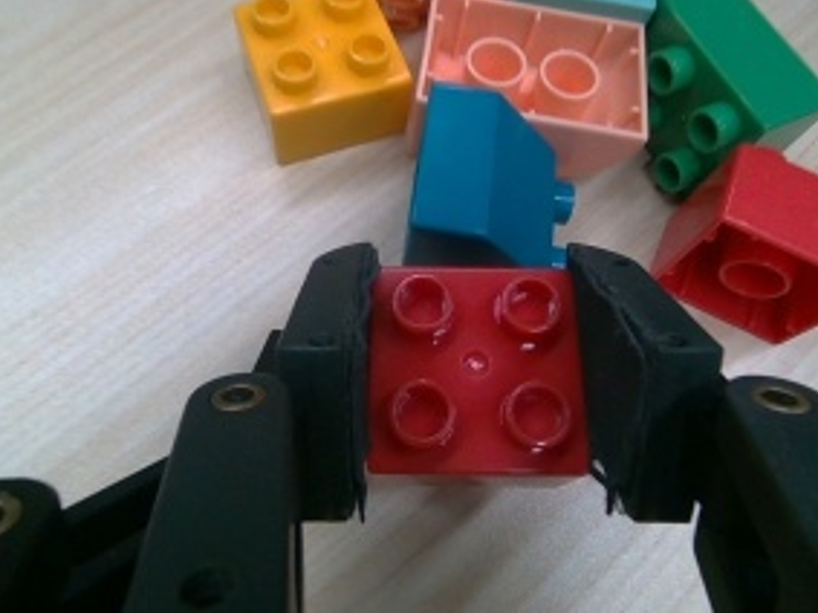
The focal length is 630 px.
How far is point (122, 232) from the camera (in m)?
0.14
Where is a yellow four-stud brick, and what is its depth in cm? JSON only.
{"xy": [325, 62], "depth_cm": 13.4}
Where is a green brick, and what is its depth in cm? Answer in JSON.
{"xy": [726, 73], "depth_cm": 12.7}
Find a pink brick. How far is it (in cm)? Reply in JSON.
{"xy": [541, 79], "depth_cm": 13.2}
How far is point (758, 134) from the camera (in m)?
0.12
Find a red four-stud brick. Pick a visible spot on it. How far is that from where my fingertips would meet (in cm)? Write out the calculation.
Where the fingertips would meet: at (469, 308), depth ~ 11.4 cm
Red four-stud brick: at (475, 377), depth ~ 8.7 cm
Forward = object depth - fingertip depth = 8.7 - 11.4 = -2.7 cm
Right of the fingertips ~ -0.1 cm
Down from the fingertips ~ 0.8 cm
Total distance = sqrt(forward**2 + right**2 + down**2) = sqrt((-2.7)**2 + (-0.1)**2 + 0.8**2) = 2.8 cm
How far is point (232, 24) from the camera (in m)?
0.16
